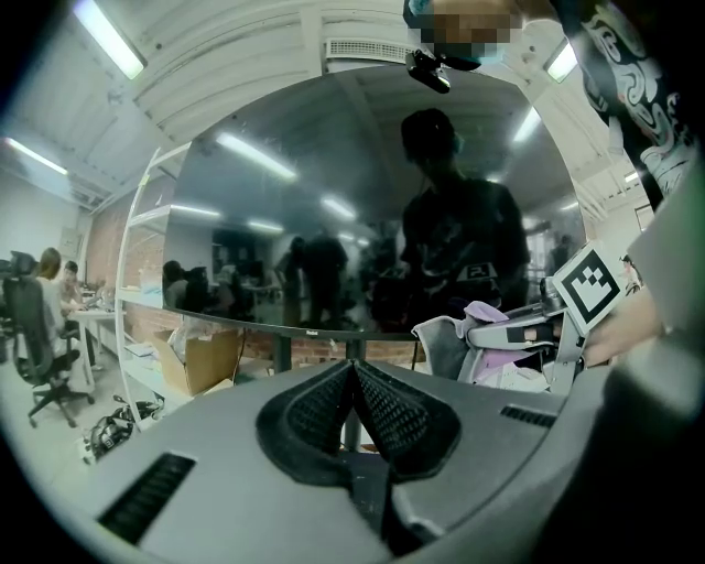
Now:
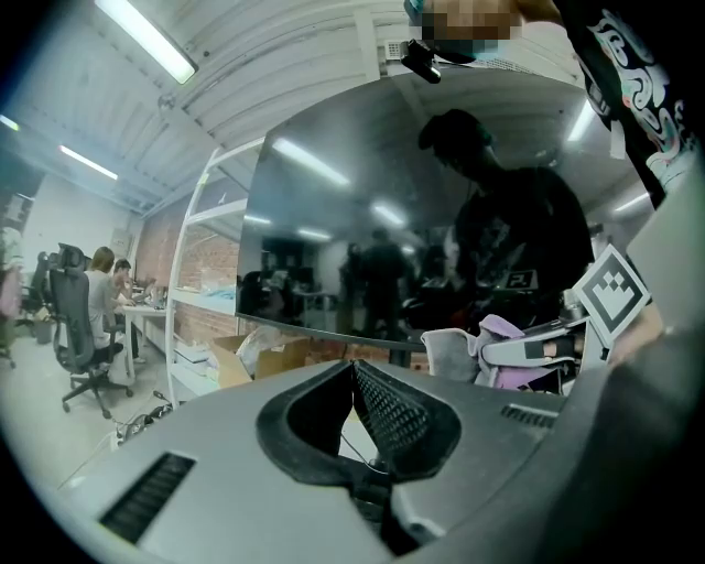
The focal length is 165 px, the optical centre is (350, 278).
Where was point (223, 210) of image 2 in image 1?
[158, 213]
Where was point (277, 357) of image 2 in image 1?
[205, 346]
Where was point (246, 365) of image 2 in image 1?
[177, 352]
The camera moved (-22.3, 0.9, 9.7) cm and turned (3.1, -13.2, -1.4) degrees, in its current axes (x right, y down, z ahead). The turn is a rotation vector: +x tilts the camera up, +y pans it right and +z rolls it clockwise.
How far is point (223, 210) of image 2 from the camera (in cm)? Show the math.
In image 1: (158, 213)
Lens distortion: too large to triangulate
Depth: about 65.1 cm
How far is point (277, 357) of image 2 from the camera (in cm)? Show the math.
In image 1: (205, 346)
Lens distortion: too large to triangulate
Depth: about 59.6 cm
